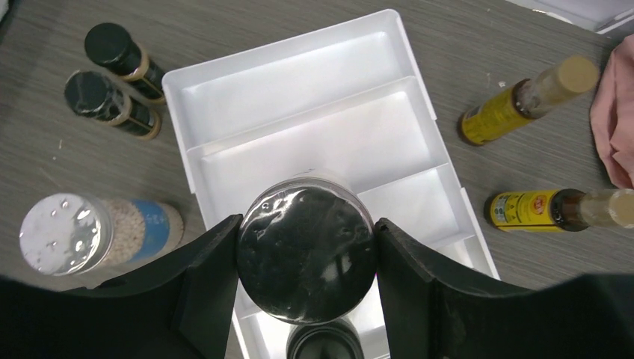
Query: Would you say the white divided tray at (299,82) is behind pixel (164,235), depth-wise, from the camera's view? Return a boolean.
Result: True
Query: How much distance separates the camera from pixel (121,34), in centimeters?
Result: 28.1 cm.
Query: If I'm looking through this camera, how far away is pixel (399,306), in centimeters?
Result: 10.2 cm.
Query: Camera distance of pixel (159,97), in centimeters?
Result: 36.8 cm.
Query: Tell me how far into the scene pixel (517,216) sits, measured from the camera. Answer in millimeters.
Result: 313 mm.
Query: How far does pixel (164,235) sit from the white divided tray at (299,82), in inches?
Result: 8.9 in.
